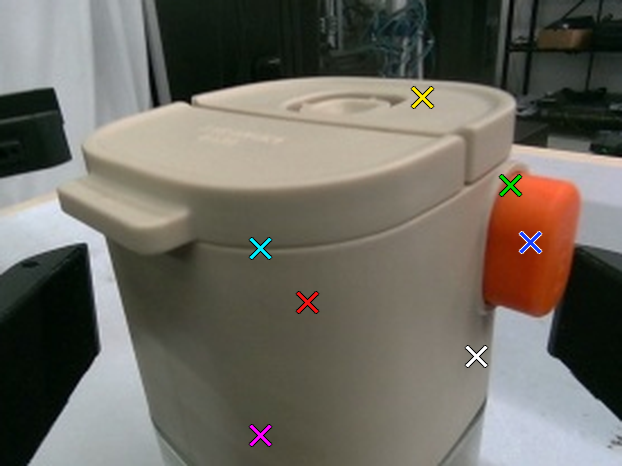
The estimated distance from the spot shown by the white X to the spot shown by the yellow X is 41 millimetres.
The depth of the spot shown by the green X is 69 millimetres.
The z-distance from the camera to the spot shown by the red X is 56 millimetres.
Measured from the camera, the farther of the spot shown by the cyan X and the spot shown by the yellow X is the spot shown by the yellow X.
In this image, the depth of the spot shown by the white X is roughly 67 millimetres.
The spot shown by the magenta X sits 68 millimetres from the camera.
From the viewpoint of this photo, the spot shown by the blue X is 66 millimetres away.
